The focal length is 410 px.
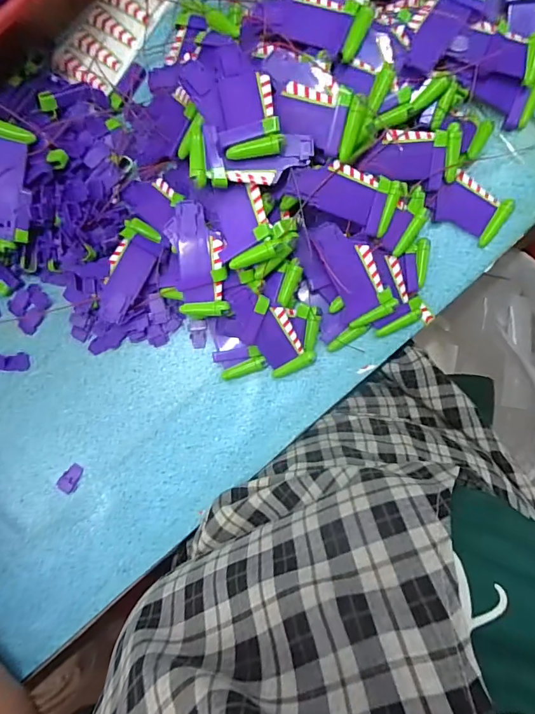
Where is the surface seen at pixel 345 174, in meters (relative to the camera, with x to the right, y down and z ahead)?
(0.060, -0.142, 0.322)

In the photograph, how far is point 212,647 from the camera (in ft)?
0.742

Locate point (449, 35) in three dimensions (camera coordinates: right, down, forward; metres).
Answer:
(0.142, -0.251, 0.324)

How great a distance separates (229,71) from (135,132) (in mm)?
114

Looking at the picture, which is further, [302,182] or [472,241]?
[472,241]

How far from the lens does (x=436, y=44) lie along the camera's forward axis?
0.321 m

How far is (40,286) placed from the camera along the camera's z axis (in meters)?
0.385

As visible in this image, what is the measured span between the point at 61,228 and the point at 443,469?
1.176 feet

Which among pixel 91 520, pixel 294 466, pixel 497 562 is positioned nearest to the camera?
pixel 497 562

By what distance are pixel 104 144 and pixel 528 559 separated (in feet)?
1.426

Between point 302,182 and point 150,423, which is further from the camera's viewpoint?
point 150,423

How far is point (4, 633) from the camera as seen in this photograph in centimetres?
39.4

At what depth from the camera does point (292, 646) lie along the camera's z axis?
204 mm

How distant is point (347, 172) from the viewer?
1.055 ft

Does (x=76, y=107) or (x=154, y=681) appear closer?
(x=154, y=681)

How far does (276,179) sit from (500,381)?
0.619 meters

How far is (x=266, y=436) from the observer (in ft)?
1.254

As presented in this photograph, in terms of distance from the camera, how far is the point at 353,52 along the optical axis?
0.311 m

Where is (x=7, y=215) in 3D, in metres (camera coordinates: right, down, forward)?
(-0.219, -0.119, 0.348)

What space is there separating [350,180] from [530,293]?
58.2 cm

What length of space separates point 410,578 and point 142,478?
0.866 feet

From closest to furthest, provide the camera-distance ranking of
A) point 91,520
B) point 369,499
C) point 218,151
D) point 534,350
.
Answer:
point 369,499
point 218,151
point 91,520
point 534,350

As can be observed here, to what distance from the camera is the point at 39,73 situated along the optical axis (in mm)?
362
